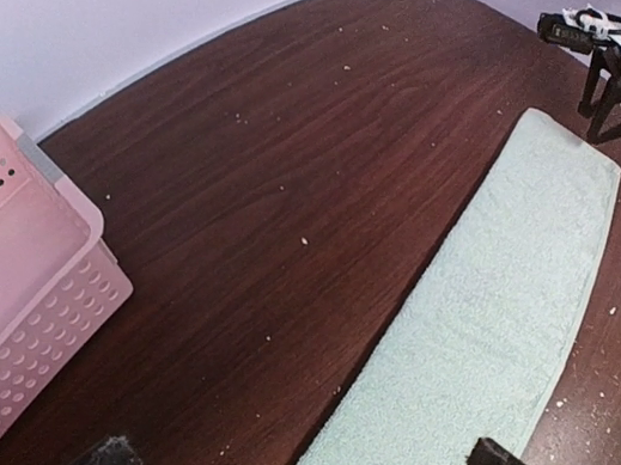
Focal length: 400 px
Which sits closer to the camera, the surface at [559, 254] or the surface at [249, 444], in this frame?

the surface at [249, 444]

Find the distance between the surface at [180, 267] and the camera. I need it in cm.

roughly 29.1 centimetres

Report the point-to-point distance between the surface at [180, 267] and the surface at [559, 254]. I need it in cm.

roughly 30.9 centimetres

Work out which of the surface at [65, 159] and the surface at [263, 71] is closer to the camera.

the surface at [65, 159]

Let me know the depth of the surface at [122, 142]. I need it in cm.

roughly 36.0 centimetres

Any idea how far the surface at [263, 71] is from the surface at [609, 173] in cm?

roughly 39.1 centimetres

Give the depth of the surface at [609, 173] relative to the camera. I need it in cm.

roughly 34.8 centimetres

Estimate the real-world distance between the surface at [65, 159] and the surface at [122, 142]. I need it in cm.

roughly 6.5 centimetres

